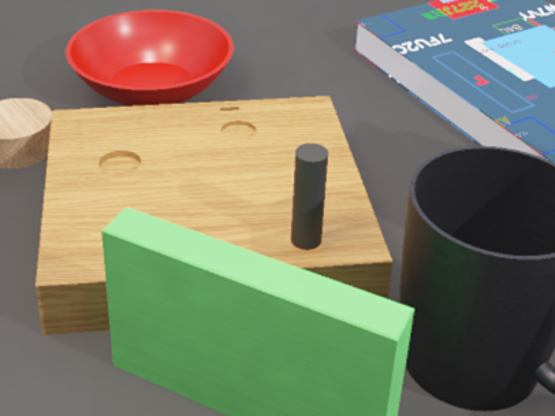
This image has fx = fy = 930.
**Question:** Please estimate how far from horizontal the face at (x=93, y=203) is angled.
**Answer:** 0°

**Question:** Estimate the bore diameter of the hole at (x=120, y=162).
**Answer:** 2.5cm

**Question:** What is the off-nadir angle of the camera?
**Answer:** 52°

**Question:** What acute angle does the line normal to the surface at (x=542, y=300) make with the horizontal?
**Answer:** 1°

